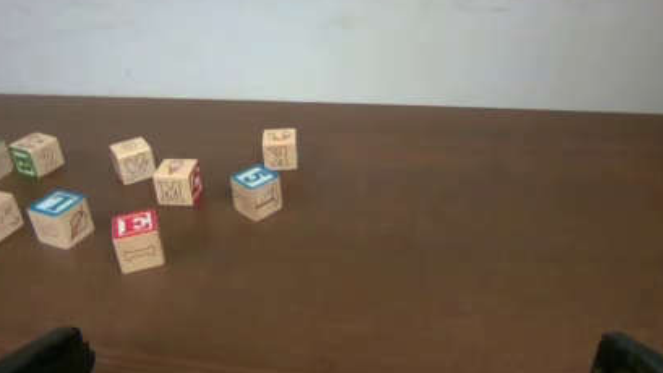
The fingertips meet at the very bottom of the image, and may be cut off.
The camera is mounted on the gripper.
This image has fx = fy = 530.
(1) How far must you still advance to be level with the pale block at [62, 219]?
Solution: 10.3 inches.
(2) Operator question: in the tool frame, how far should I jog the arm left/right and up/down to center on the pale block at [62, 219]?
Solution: Move 8.1 inches to the left and 5.0 inches down.
